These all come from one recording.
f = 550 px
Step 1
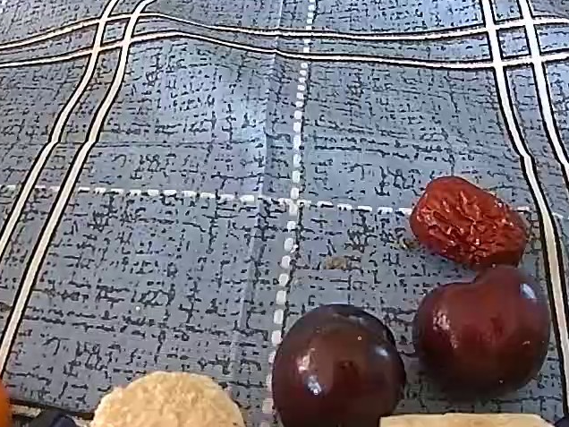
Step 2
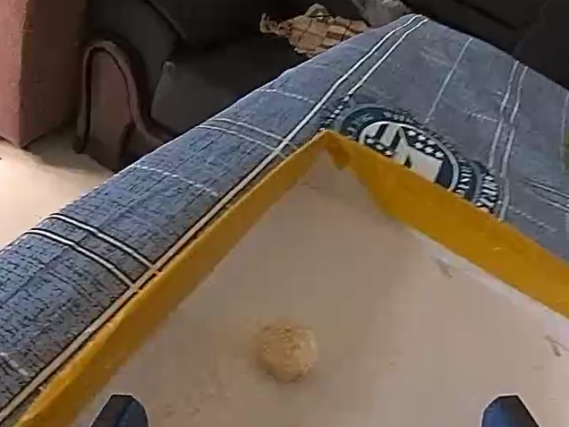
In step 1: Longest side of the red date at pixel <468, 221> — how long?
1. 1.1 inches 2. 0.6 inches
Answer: 1.
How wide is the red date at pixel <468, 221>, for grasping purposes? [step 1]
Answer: 0.8 inches
